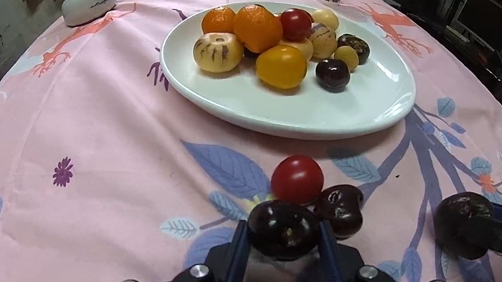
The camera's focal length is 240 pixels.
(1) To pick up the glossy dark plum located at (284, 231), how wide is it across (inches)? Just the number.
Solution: 1.3
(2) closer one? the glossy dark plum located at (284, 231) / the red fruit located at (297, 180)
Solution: glossy dark plum
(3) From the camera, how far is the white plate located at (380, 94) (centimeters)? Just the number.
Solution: 22.5
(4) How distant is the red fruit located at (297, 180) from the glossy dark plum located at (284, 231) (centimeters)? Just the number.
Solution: 3.7
